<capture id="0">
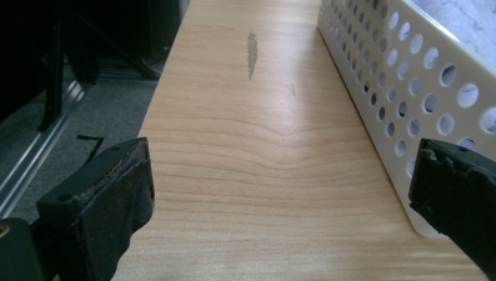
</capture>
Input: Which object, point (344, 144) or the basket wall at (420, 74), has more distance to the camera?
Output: point (344, 144)
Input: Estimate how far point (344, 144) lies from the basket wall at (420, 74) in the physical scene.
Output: about 6.2 cm
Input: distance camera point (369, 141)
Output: about 18.3 cm
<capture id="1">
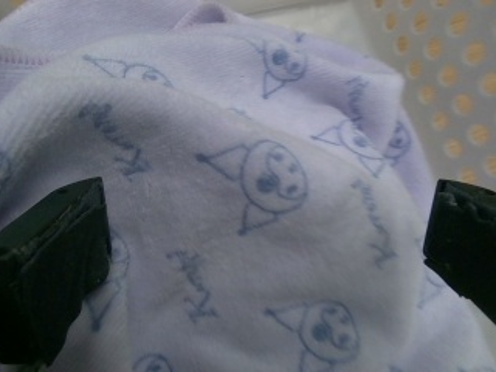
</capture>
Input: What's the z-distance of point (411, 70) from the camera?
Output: about 17.6 cm
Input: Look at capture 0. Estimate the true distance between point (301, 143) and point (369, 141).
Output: about 4.8 cm
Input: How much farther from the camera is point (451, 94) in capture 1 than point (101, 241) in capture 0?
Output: 9.3 cm
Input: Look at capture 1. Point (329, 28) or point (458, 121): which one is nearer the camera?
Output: point (458, 121)
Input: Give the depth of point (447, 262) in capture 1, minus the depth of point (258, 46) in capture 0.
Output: -18.0 cm
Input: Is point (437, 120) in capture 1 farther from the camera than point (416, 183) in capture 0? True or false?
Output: true
